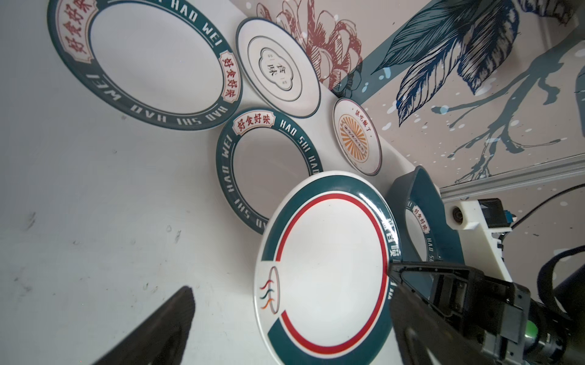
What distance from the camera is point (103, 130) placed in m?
0.191

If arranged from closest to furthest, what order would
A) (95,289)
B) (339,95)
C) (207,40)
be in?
(95,289) → (207,40) → (339,95)

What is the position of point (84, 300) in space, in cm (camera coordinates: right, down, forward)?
(-15.6, 8.7, 15.5)

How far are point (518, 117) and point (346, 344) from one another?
2.164ft

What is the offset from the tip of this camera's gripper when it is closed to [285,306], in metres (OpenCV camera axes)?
(-0.005, 0.051, 0.079)

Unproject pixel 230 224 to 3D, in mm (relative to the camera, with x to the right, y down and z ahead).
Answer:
(-72, 52, 242)

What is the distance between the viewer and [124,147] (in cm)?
19.7

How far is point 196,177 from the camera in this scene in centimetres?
23.3

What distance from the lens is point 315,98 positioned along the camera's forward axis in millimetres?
402

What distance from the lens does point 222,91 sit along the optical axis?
278mm

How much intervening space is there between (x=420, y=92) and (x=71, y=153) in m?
0.605

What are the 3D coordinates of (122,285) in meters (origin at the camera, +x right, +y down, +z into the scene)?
(-0.140, 0.083, 0.170)

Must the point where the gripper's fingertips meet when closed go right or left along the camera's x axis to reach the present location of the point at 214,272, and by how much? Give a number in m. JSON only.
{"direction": "left", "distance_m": 0.080}

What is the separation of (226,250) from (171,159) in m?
0.110

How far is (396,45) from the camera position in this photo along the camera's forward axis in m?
0.403

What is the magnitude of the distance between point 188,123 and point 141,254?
0.435ft

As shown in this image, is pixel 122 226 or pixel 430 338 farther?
pixel 122 226

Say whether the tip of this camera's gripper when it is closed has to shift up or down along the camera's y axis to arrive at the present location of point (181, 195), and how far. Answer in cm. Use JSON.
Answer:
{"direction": "up", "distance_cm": 3.3}

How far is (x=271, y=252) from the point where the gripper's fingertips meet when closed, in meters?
0.072

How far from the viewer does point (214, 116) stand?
0.256m

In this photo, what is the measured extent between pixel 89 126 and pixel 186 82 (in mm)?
109

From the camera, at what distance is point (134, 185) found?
194 mm

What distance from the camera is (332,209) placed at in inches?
8.43

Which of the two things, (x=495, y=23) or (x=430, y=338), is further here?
(x=495, y=23)

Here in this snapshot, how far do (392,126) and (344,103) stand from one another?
0.645 ft

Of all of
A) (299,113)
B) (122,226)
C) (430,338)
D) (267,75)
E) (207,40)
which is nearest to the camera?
(430,338)

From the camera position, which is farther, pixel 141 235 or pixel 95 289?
pixel 141 235
